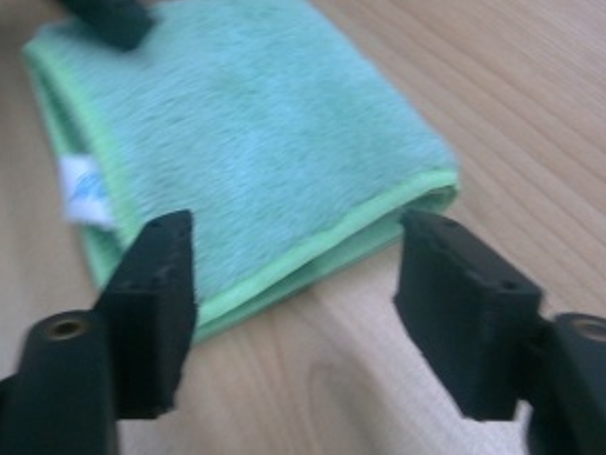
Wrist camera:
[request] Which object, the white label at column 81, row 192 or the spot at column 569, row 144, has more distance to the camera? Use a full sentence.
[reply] Given the white label at column 81, row 192 and the spot at column 569, row 144, the farther one from the lens is the spot at column 569, row 144.
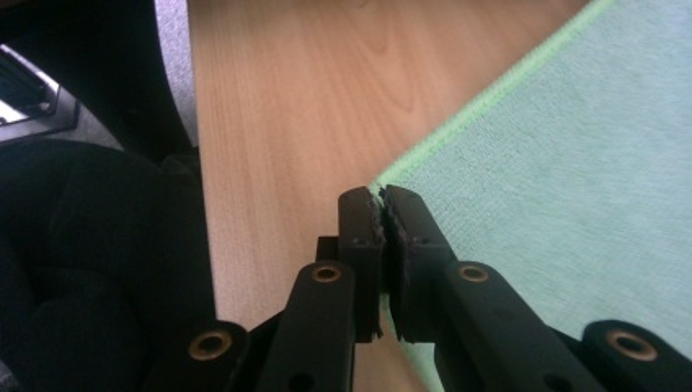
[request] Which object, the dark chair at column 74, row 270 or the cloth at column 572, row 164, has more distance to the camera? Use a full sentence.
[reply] Given the dark chair at column 74, row 270 and the cloth at column 572, row 164, the farther one from the lens is the dark chair.
